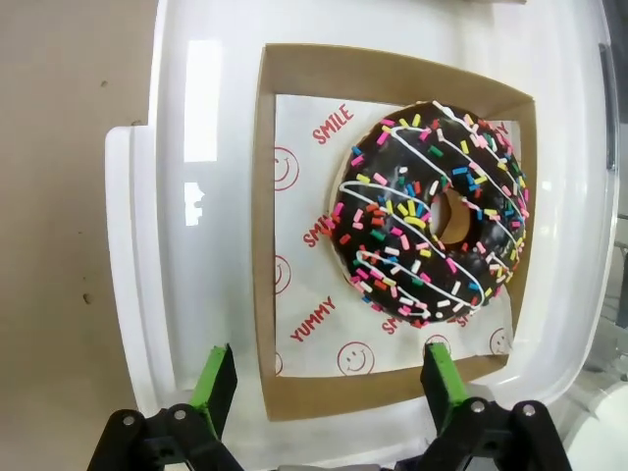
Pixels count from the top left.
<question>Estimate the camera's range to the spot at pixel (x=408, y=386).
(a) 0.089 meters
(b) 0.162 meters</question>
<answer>(b)</answer>
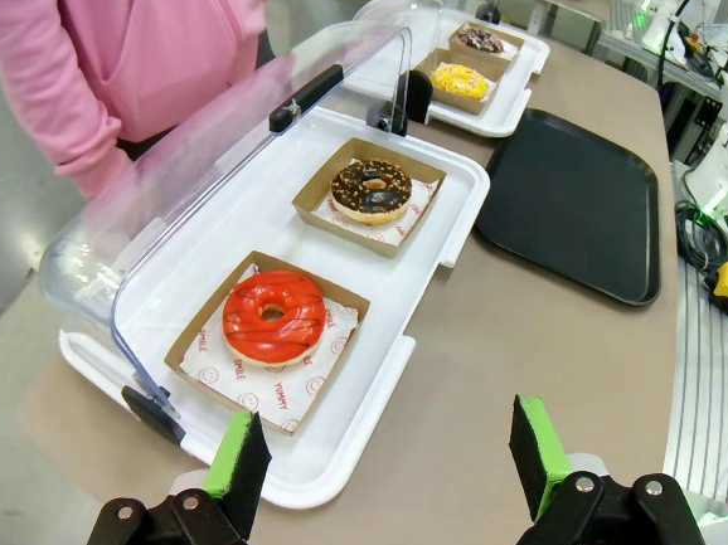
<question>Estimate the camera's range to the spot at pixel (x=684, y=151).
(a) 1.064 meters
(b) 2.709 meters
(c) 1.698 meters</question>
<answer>(c)</answer>
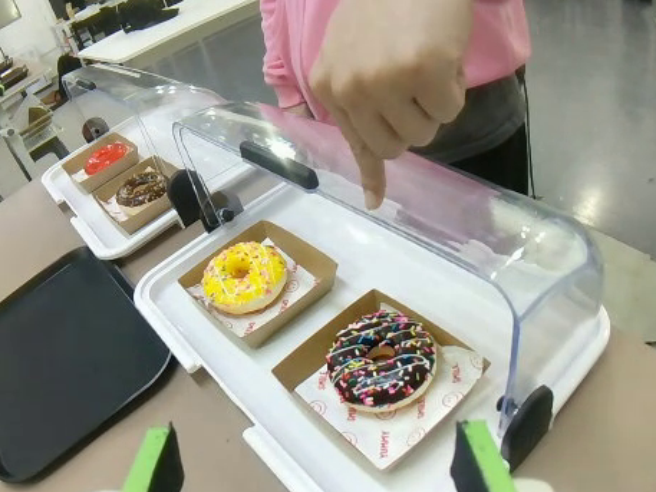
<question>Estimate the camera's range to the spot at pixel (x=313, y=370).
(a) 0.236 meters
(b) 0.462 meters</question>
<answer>(b)</answer>
